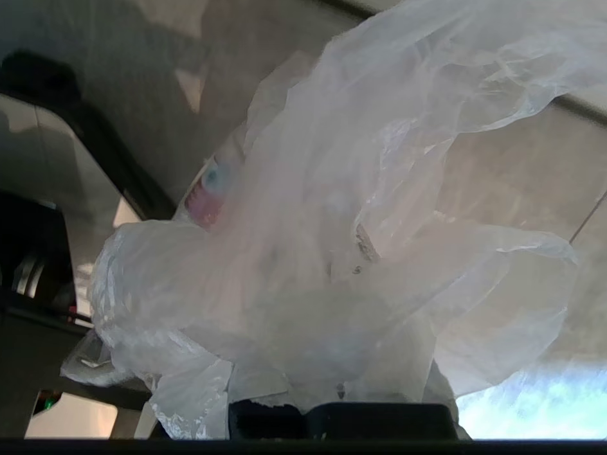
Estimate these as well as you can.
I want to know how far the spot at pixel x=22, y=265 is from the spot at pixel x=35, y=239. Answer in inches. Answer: roughly 1.3 inches
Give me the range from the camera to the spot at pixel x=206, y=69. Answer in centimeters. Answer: roughly 60.4 centimeters
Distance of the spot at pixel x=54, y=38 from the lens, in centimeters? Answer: roughly 57.6 centimeters
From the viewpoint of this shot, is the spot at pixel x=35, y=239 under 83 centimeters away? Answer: yes
